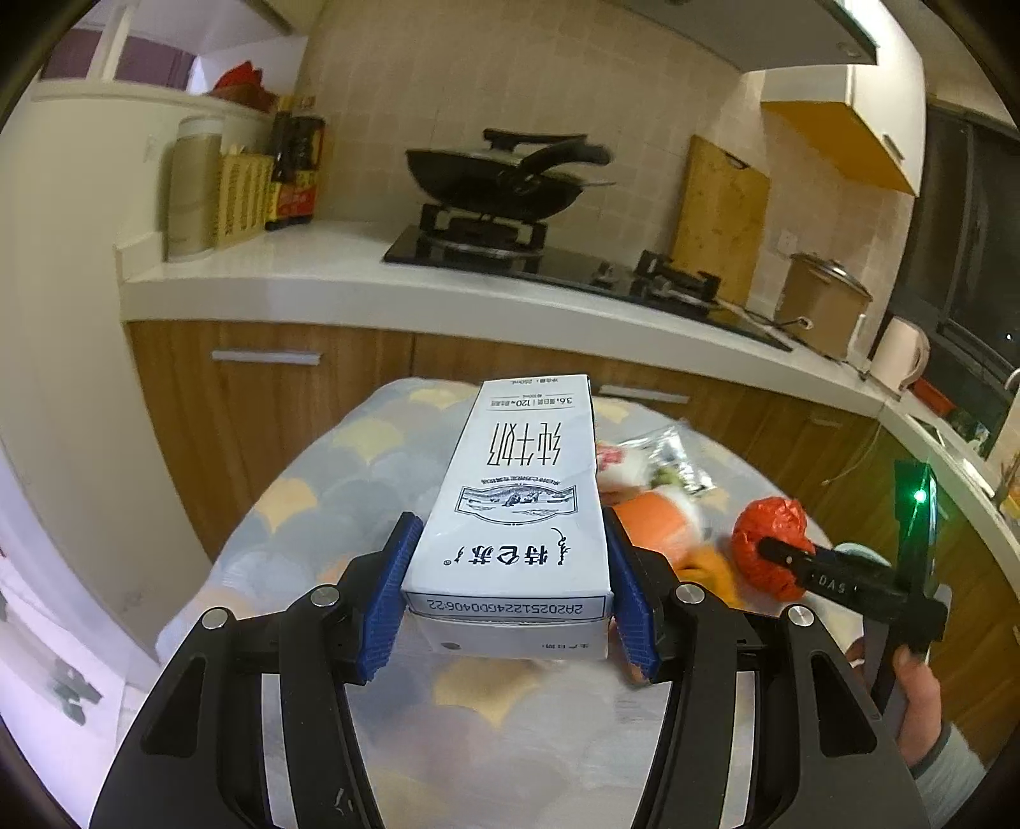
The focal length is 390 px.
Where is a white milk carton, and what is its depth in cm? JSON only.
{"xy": [508, 574], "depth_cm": 9.0}
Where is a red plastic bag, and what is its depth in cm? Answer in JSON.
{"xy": [781, 519], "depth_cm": 27.1}
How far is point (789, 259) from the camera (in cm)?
100.4
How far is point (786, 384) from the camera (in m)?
0.539
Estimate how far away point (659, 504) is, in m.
0.211
